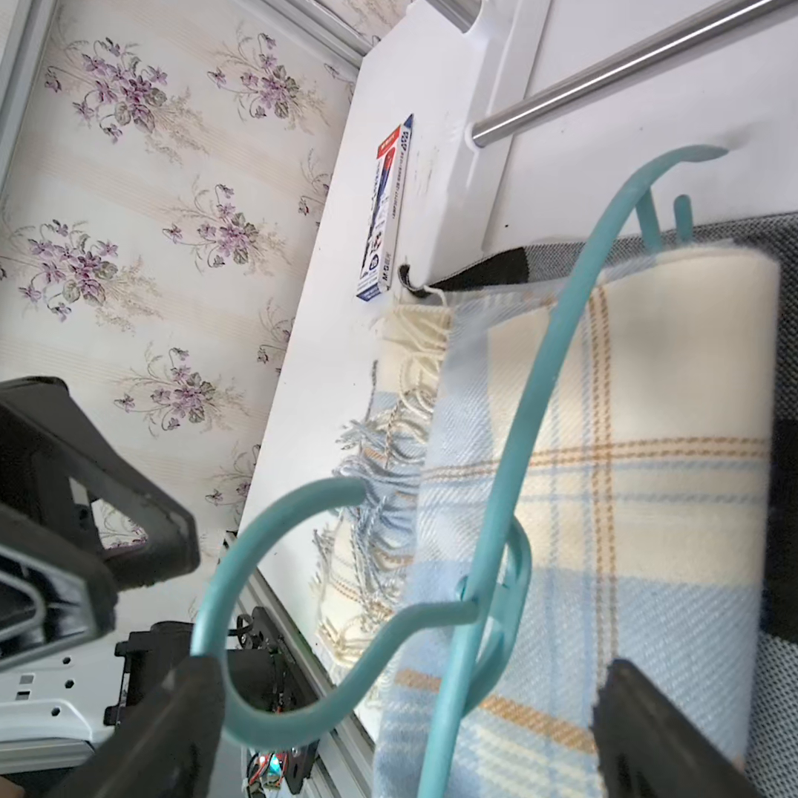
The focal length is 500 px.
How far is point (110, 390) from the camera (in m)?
0.682
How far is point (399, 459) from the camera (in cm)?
36.8
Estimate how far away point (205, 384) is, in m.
0.741
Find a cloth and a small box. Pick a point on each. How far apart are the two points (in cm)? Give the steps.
Cloth: pixel (626, 545), depth ≈ 19.9 cm
Small box: pixel (374, 280), depth ≈ 50.8 cm
Gap in the image plane ≈ 20.3 cm
Depth gap = 50.8 - 19.9 = 30.9 cm
Total distance = √(gap in the image plane² + depth gap²) = √(20.3² + 30.9²) = 37.0 cm
